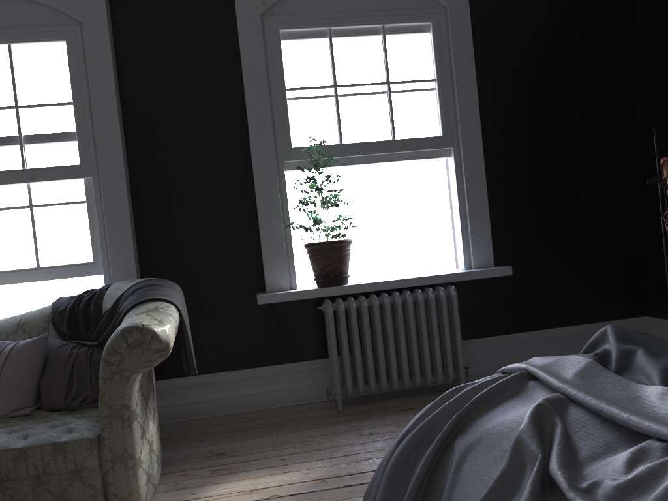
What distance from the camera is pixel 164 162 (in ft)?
14.5

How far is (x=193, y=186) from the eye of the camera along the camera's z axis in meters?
4.46

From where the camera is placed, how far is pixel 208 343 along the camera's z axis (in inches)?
177

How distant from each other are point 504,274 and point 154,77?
310cm

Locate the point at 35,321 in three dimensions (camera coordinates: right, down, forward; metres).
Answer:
(-1.91, 0.38, 3.70)

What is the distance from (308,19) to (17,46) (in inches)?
84.2

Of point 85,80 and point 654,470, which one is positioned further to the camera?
point 85,80

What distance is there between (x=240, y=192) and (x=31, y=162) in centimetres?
151

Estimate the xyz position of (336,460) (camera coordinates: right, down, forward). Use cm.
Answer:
(1, 113, 329)

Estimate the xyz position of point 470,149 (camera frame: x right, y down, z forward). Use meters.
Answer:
(1.09, -0.90, 4.63)

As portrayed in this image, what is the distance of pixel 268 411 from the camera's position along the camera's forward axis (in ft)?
14.6

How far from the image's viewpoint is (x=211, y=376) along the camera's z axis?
4487 mm

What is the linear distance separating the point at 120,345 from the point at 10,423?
2.98 ft

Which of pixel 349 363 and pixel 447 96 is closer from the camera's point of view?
pixel 349 363

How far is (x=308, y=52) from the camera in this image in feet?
14.7

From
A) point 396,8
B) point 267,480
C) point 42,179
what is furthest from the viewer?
point 396,8

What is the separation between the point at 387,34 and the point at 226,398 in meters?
3.12

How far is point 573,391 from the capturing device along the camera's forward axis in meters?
1.74

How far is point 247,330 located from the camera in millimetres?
4531

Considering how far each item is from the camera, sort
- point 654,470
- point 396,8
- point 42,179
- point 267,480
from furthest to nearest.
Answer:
point 396,8
point 42,179
point 267,480
point 654,470

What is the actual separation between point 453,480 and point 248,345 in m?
2.96

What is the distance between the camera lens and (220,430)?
13.4 ft

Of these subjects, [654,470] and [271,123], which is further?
[271,123]
